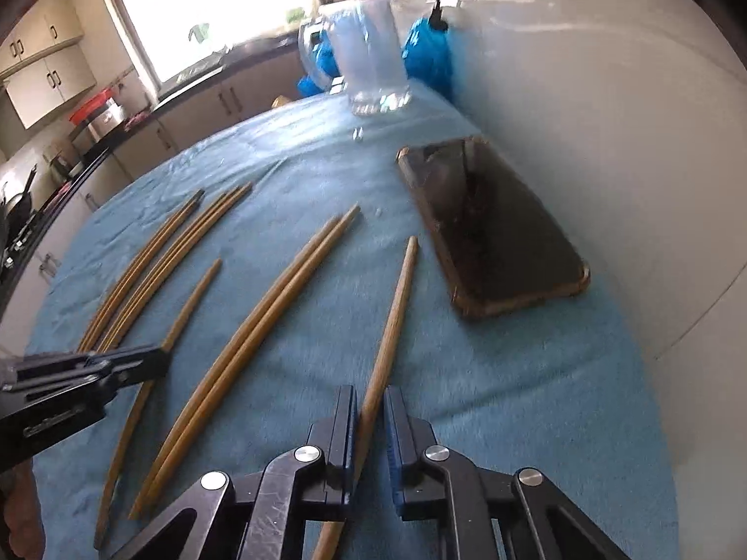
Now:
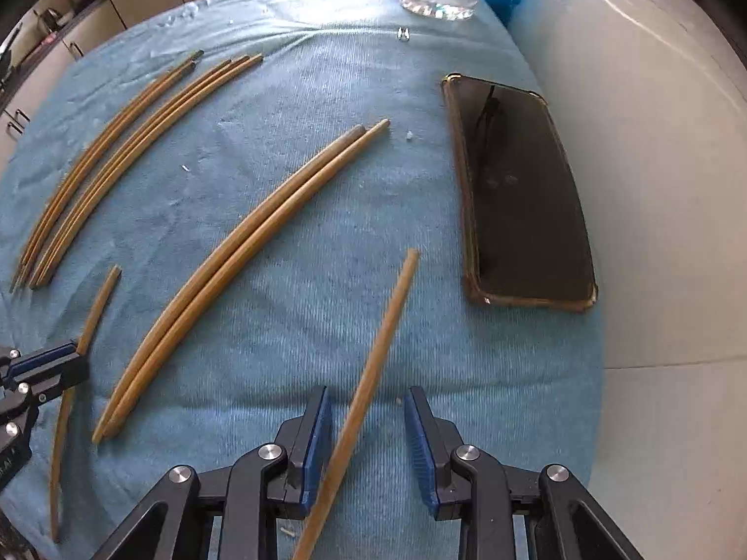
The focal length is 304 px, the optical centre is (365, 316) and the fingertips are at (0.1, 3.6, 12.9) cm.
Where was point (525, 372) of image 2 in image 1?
[543, 368]
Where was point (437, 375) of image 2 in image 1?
[450, 397]
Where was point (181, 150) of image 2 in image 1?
[198, 270]
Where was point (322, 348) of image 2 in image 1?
[334, 399]
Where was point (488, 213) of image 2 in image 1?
[459, 244]
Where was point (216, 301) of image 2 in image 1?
[239, 377]
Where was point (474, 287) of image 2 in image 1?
[462, 306]
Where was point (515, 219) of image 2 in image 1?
[485, 240]
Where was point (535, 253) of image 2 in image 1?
[513, 260]
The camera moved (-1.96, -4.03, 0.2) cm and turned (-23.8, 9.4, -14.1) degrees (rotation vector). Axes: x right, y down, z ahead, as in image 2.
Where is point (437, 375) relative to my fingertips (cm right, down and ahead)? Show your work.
Same point in image 1: (450, 397)
Lens distortion: small
With the camera's turn undone = (450, 397) rotated by (23.8, -9.4, 14.1) degrees = (390, 280)
Parallax in y = 280 - 375 = -95 px
Pixels from centre = 280 - 316 = -36 px
Depth = (focal length * move down - pixels from centre * move ahead) / parallax = (304 * (-4.03) - (-36) * 0.2) / (-95) = (-1225.12 - (-7.2)) / (-95) = -1217.92 / (-95) = 12.8 cm
Right of the camera: about 3.2 cm
Down from the camera: about 2.6 cm
From the fingertips = (right, down, depth) - fingertips = (3.2, 2.6, 12.8) - (0.1, 3.6, 12.9) = (3.1, -1.0, -0.1) cm
Between the fingers? maybe
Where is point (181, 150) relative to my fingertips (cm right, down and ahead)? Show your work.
Same point in image 1: (198, 270)
Lens distortion: too large to triangulate
Estimated depth: about 14.9 cm
Right of the camera: about -11.9 cm
Down from the camera: about -10.8 cm
From the fingertips = (right, down, depth) - fingertips = (-11.9, -10.8, 14.9) - (0.1, 3.6, 12.9) = (-12.0, -14.4, 2.0) cm
Between the fingers? no
